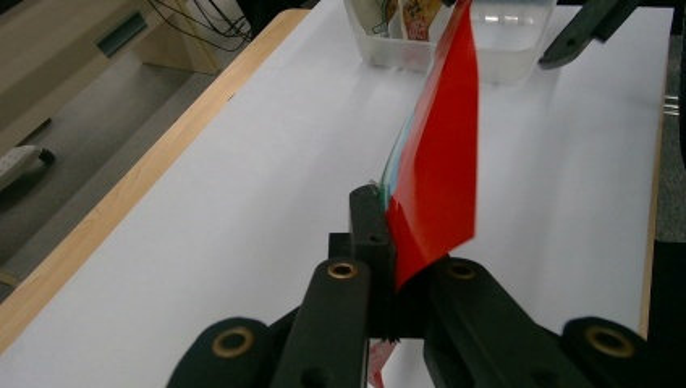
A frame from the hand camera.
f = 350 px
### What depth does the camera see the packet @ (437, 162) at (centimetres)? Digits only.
7.7

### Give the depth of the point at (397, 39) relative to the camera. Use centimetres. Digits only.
42.8

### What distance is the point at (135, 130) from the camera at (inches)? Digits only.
62.0

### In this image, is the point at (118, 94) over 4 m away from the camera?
nope

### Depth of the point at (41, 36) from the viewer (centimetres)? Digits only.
110.0

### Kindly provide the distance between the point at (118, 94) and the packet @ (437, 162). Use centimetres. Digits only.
212.1

